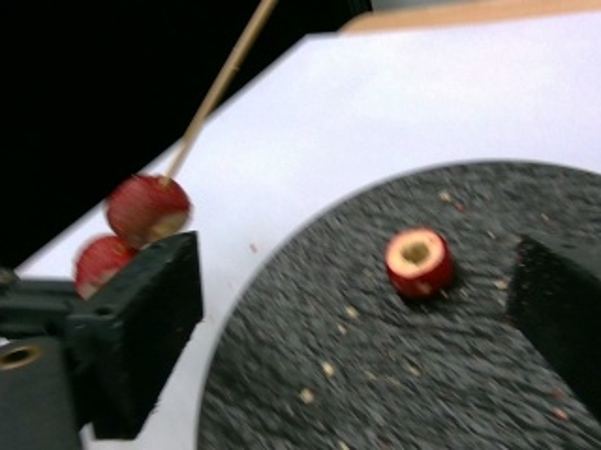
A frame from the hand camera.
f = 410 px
Seen from the camera, the surface at (333, 152) lies at a depth of 32.5 cm.
Seen from the camera, the surface at (198, 184) lies at a depth of 40.0 cm.
Seen from the camera, the surface at (226, 385) lies at a depth of 18.8 cm.
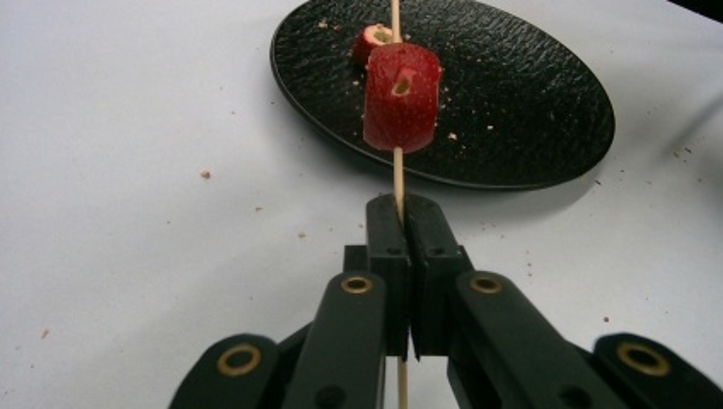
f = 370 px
Seen from the camera, the surface at (181, 261) lies at a depth of 14.7 cm.
Seen from the camera, the surface at (679, 115) lies at a depth of 26.9 cm.
Seen from the camera, the surface at (462, 225) lies at a depth of 17.7 cm.
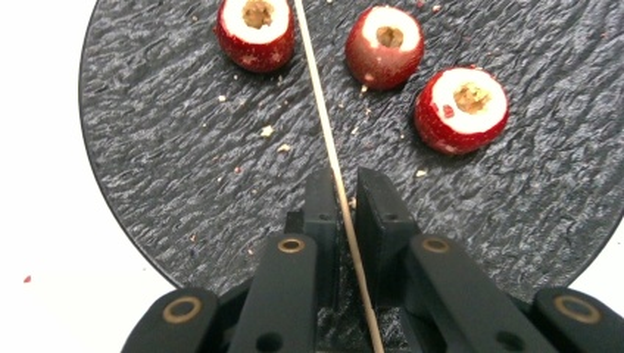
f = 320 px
Seen from the camera, the surface at (580, 87) lies at a depth of 12.1 cm.
Seen from the camera, the surface at (118, 319) lies at a depth of 11.8 cm.
Seen from the camera, the surface at (93, 268) lies at a depth of 12.2 cm.
